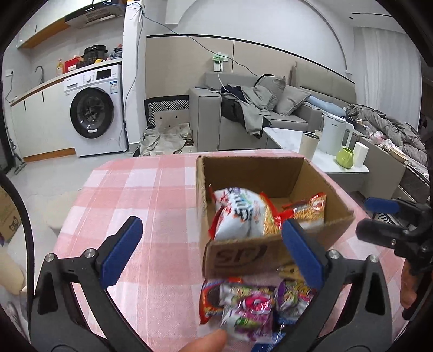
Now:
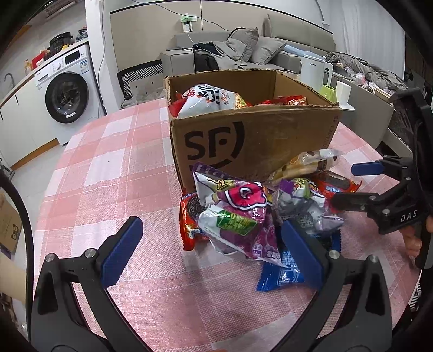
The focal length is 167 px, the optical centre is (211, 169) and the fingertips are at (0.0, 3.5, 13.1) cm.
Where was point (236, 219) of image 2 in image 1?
[248, 322]
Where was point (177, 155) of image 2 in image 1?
[207, 261]
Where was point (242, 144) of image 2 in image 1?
[262, 255]
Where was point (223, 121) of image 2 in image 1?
[251, 245]
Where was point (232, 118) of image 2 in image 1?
[259, 243]
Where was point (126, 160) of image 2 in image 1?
[149, 225]
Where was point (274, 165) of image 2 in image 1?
[284, 262]
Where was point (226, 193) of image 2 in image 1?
[243, 302]
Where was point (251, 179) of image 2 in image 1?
[261, 274]
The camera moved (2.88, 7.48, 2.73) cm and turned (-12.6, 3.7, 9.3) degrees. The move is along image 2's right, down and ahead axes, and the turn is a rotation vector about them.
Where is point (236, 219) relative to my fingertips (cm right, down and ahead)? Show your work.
In image 1: (248, 322)
Lens distortion: too large to triangulate
Estimated depth ≈ 10.1 cm
Right of the camera = (x - centre x) · depth / focal length = (236 - 211) · 10.1 / 167 = 1.5 cm
Down from the camera = (y - centre y) · depth / focal length = (219 - 169) · 10.1 / 167 = 3.0 cm
Offset = (right, down, depth) - fingertips = (1.5, 3.0, 10.1) - (0.0, 3.5, 13.1) = (1.5, -0.5, -3.0) cm
Is that point where the fingertips would close? maybe
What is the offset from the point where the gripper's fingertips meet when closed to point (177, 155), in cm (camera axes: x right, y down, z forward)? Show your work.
In image 1: (207, 261)
Lens distortion: too large to triangulate
Estimated depth ≈ 15.6 cm
Right of the camera = (x - centre x) · depth / focal length = (177 - 211) · 15.6 / 167 = -3.2 cm
Down from the camera = (y - centre y) · depth / focal length = (155 - 169) · 15.6 / 167 = -1.3 cm
Offset = (right, down, depth) - fingertips = (-3.2, -1.3, 15.6) - (0.0, 3.5, 13.1) = (-3.2, -4.8, 2.5) cm
Is that point where the fingertips would close? no
